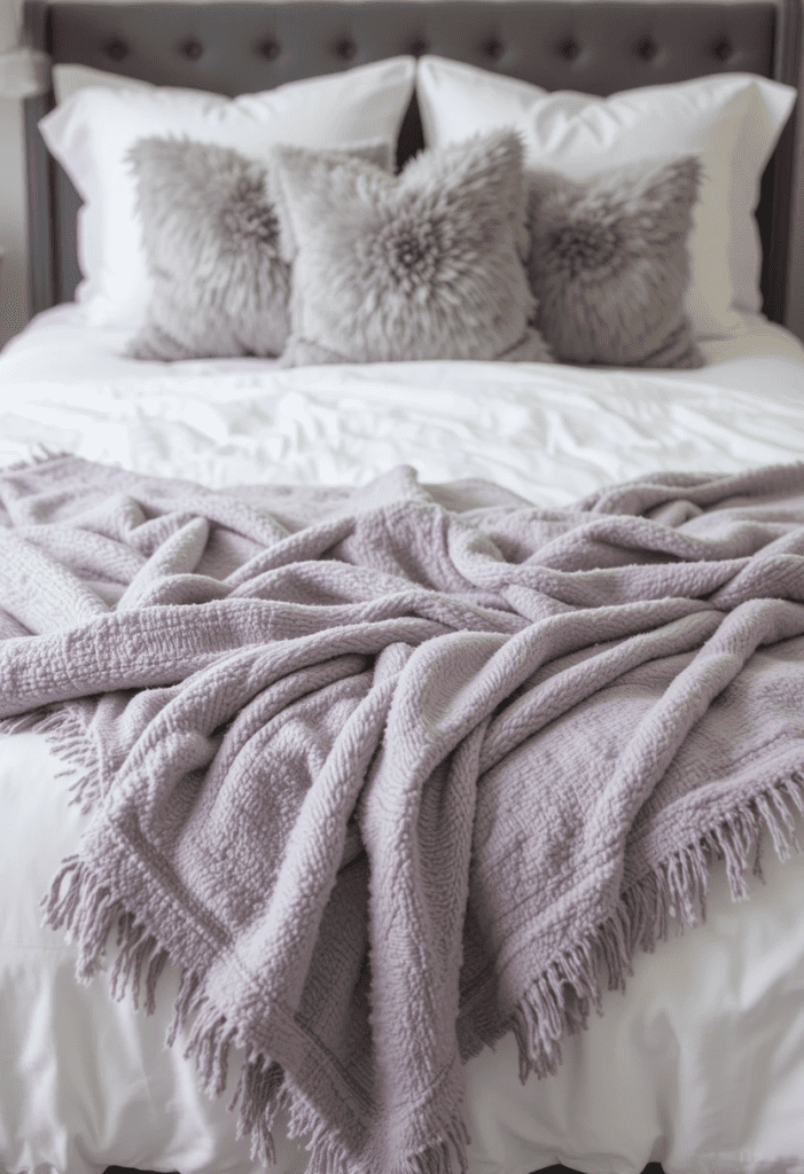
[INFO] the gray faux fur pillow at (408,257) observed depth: 2.92 metres
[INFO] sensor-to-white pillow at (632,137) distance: 3.28 metres
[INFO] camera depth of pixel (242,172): 3.09 metres
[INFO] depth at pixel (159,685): 1.96 metres
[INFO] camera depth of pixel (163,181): 3.08 metres
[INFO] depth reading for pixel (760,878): 1.83 metres
